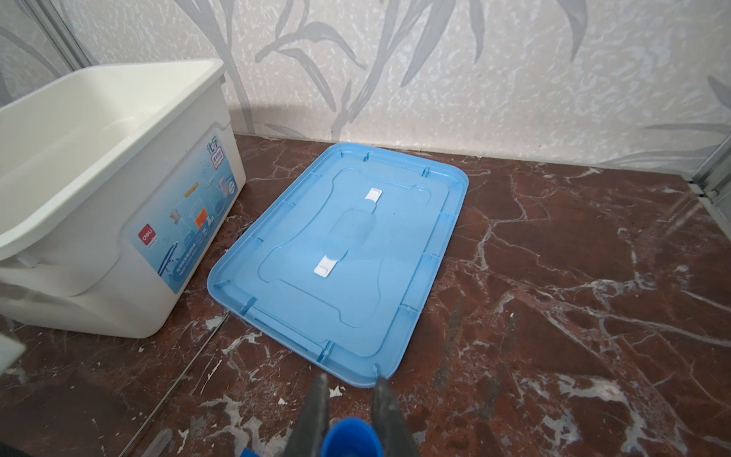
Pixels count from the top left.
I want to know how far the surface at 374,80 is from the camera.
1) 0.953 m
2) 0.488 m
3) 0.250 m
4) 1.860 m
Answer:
2
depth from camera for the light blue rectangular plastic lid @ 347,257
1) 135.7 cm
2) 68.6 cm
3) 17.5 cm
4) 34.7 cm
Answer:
4
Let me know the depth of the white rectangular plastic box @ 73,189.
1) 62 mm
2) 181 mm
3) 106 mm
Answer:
2
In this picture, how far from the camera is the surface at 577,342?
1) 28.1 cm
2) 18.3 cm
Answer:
1
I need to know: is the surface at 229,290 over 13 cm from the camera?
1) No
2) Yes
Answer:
2
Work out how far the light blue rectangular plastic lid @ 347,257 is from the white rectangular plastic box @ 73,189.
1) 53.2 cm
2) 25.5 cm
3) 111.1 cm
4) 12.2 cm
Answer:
2
